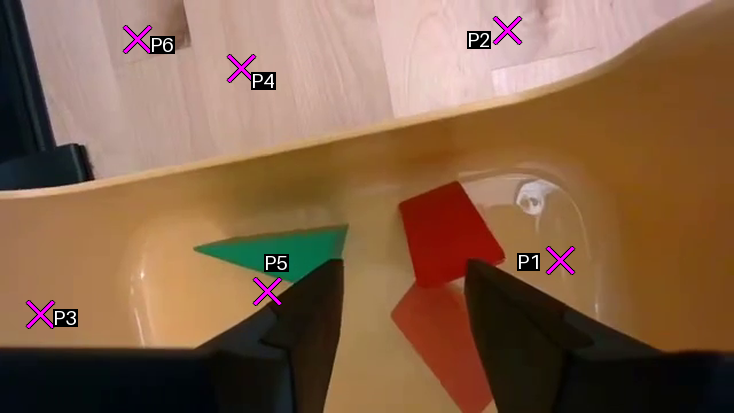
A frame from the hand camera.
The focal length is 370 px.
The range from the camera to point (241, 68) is 19 cm.
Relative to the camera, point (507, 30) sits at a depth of 17 cm.
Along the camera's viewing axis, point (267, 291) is 19 cm out.
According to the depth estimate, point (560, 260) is 17 cm from the camera.
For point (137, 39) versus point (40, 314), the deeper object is point (137, 39).
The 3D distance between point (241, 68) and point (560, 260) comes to 18 cm.
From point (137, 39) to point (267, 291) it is 15 cm.
